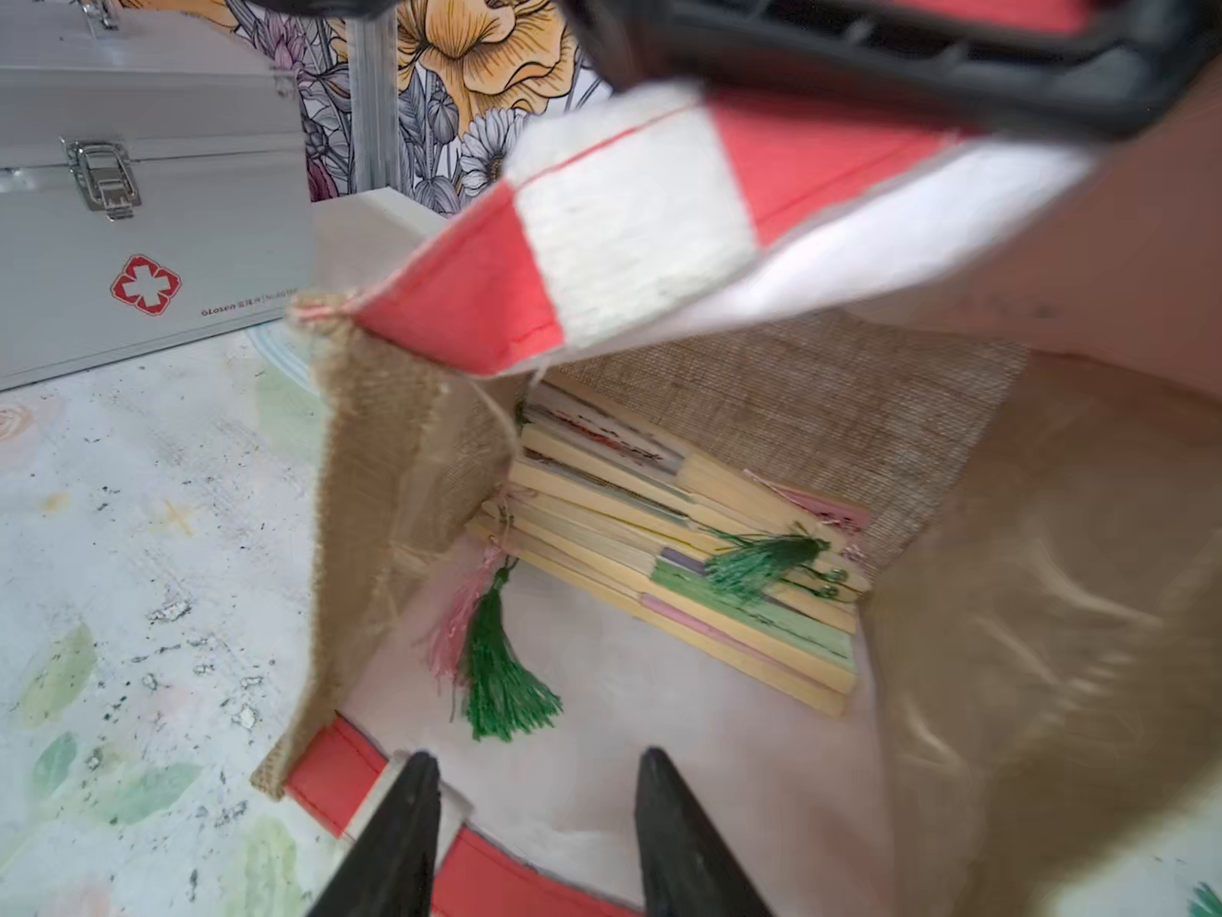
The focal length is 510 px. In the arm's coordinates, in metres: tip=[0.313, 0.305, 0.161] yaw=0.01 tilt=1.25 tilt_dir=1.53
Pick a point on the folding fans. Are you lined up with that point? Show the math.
Folding fans: at (675, 556)
Where the gripper would land if lowered vertically: (483, 902)
Error right in the image ~ 0.099 m
Error up in the image ~ 0.151 m
Image right, in the arm's axes = (cos(yaw), sin(yaw)) = (cos(0.01), sin(0.01)) = (1.000, 0.010)
Image up, in the arm's axes = (-sin(yaw), cos(yaw)) = (-0.010, 1.000)
Move = error right * image right + error up * image up = 0.099 * (1.000, 0.010) + 0.151 * (-0.010, 1.000) = (0.097, 0.152) m
New position = tip + move = (0.313, 0.305) + (0.097, 0.152) = (0.410, 0.457) m
Length of the move = sqrt(0.097**2 + 0.152**2) = 0.180 m
Lined up (within 0.02 m)? 0.180 >= 0.02, so no
